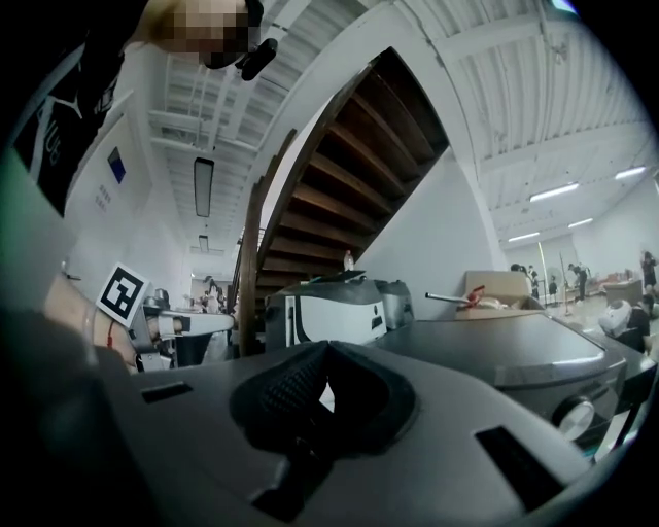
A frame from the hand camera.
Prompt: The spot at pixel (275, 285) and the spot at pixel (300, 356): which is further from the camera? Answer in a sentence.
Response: As for the spot at pixel (275, 285) and the spot at pixel (300, 356), the farther away is the spot at pixel (275, 285).

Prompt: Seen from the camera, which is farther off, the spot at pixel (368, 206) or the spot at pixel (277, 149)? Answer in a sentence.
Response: Of the spot at pixel (368, 206) and the spot at pixel (277, 149), the more distant from the viewpoint is the spot at pixel (368, 206).

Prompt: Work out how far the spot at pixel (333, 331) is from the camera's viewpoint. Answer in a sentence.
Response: The estimated depth of the spot at pixel (333, 331) from the camera is 0.63 m.

